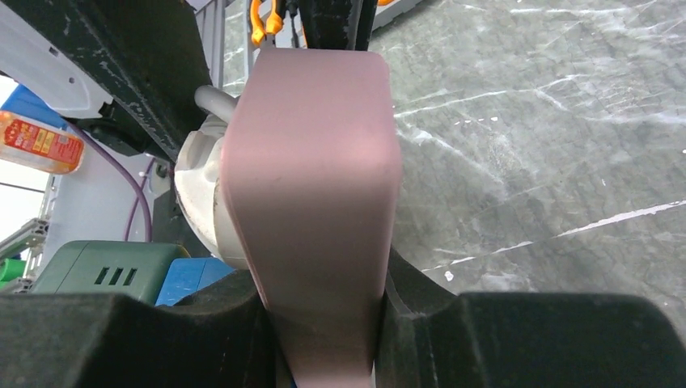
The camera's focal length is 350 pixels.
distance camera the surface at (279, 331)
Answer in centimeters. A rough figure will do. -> 9cm
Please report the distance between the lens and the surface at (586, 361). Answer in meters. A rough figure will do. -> 0.03m
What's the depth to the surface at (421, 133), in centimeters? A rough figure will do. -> 31cm
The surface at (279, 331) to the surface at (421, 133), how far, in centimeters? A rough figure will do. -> 25cm
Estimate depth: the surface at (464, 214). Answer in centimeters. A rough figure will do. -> 27cm
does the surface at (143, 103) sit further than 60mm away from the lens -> yes
